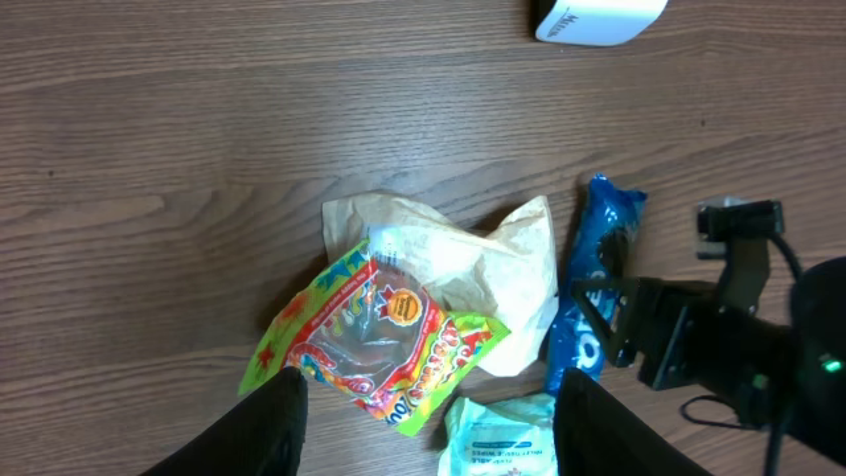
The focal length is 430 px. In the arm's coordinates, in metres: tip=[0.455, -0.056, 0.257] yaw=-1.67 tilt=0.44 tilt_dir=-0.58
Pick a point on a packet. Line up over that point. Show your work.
Packet: pixel (362, 331)
Going straight down, the gripper lands at: (362, 270)
Gap right in the picture ≈ 0.001 m
Gap up in the picture ≈ -0.043 m
Picture right, in the arm's axes = (cos(yaw), sin(yaw)) = (cos(-1.67), sin(-1.67)) = (-0.099, -0.995)
Picture up, in the arm's axes = (-sin(yaw), cos(yaw)) = (0.995, -0.099)
Move = gap right × picture right + gap up × picture up = 0.001 × (-0.099, -0.995) + (-0.043) × (0.995, -0.099) = (-0.043, 0.003) m
Goal = tip + move = (0.455, -0.056) + (-0.043, 0.003) = (0.412, -0.053) m
Length of the move = √((-0.043)² + 0.003²) = 0.043 m
Lined up to begin with (within 0.02 m)? 0.043 ≥ 0.02, so no
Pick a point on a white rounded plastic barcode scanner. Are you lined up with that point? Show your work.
White rounded plastic barcode scanner: pixel (583, 21)
Going straight down, the gripper lands at: (362, 270)
Gap right in the picture ≈ 0.172 m
Gap up in the picture ≈ 0.186 m
Picture right, in the arm's axes = (cos(yaw), sin(yaw)) = (cos(-1.67), sin(-1.67)) = (-0.099, -0.995)
Picture up, in the arm's axes = (-sin(yaw), cos(yaw)) = (0.995, -0.099)
Move = gap right × picture right + gap up × picture up = 0.172 × (-0.099, -0.995) + 0.186 × (0.995, -0.099) = (0.168, -0.190) m
Goal = tip + move = (0.455, -0.056) + (0.168, -0.190) = (0.623, -0.246) m
Length of the move = √(0.168² + (-0.190)²) = 0.254 m
Lined up (within 0.02 m)? 0.254 ≥ 0.02, so no
